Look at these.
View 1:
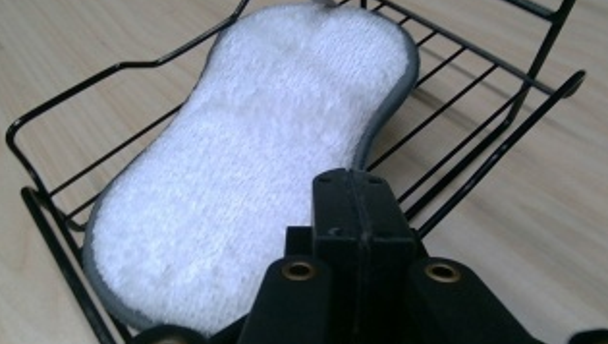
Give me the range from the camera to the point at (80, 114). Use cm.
About 25.3 centimeters
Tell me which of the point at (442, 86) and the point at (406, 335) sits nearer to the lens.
The point at (406, 335)
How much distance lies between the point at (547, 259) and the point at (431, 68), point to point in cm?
About 12.2 centimeters
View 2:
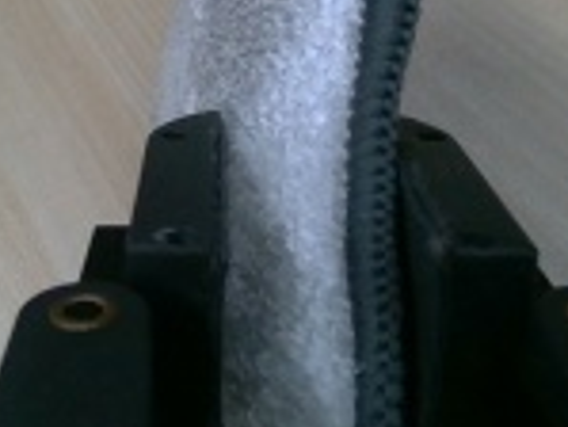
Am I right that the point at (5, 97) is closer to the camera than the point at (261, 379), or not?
Nope
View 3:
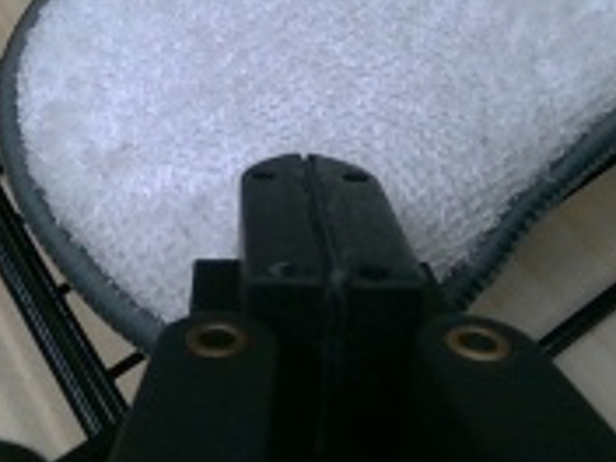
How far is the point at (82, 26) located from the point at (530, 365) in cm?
About 9.7 centimeters
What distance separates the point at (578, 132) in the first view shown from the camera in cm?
About 20.8 centimeters
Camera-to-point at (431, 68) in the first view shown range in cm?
About 24.3 centimeters
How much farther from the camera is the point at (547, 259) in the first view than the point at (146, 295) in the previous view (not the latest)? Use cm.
10.0 centimeters
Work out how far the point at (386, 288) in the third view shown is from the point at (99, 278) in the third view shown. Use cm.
About 5.1 centimeters
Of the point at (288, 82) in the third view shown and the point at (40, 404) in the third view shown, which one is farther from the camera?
The point at (40, 404) in the third view shown
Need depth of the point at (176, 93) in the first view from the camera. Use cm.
About 25.5 centimeters
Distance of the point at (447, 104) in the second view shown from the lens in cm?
About 18.5 centimeters
